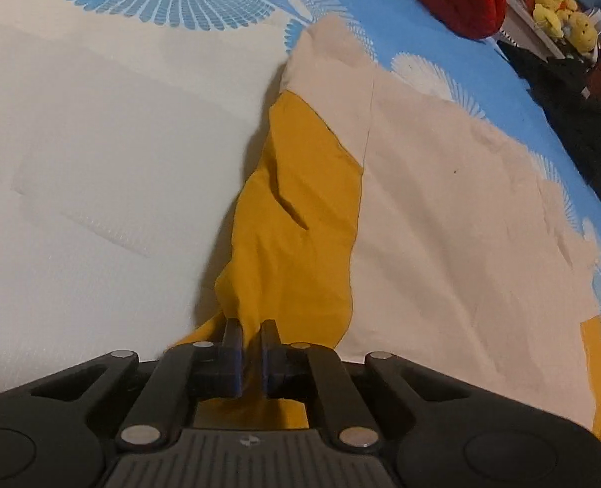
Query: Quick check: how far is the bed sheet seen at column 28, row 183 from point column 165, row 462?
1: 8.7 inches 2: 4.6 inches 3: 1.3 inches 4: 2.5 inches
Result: 1
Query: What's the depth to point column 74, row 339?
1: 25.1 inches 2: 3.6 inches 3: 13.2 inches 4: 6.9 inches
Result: 4
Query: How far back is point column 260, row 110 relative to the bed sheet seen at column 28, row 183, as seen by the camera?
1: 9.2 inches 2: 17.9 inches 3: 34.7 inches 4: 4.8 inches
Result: 4
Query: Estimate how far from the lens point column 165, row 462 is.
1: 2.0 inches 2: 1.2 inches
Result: 1
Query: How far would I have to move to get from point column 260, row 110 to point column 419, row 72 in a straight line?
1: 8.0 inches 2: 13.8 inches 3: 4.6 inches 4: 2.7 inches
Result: 2
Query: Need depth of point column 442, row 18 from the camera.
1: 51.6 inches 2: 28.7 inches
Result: 2
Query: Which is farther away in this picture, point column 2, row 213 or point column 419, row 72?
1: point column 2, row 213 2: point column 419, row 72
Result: 2
